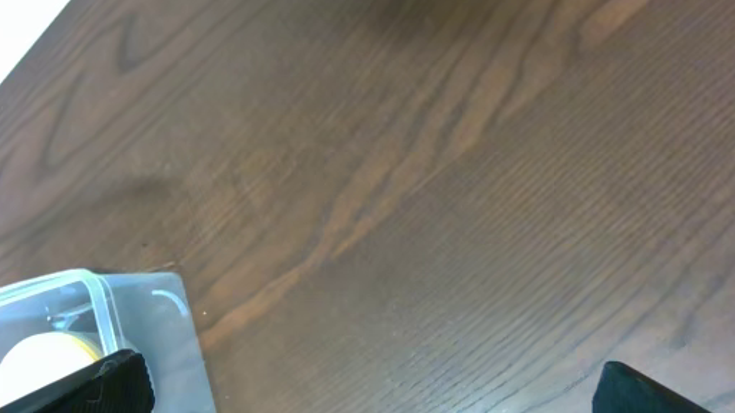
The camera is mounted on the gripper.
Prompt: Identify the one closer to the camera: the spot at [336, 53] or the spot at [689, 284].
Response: For the spot at [336, 53] versus the spot at [689, 284], closer to the camera is the spot at [689, 284].

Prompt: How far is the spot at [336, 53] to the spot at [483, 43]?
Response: A string stretched from the spot at [336, 53] to the spot at [483, 43] would measure 107 millimetres.

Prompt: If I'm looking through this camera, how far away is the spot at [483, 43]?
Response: The picture puts the spot at [483, 43] at a depth of 322 millimetres.

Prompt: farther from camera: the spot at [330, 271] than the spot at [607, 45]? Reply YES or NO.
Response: YES

